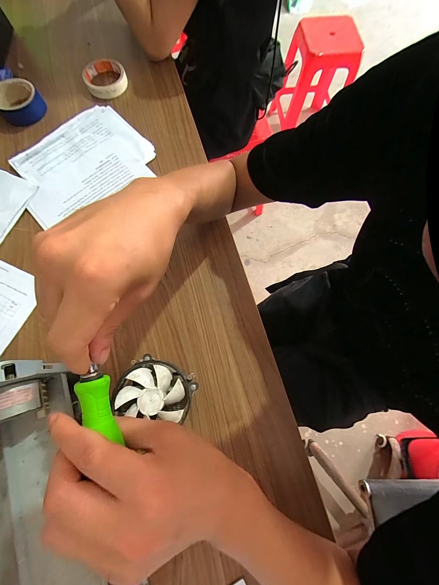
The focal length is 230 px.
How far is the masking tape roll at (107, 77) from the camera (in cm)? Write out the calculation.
Edges: (82, 79), (127, 79)
Actual size ~ 9.5 cm
Apparent size = 127 - 82 = 45 px
Distance = focal length * actual size / apparent size = 230 * 9.5 / 45 = 48.6 cm
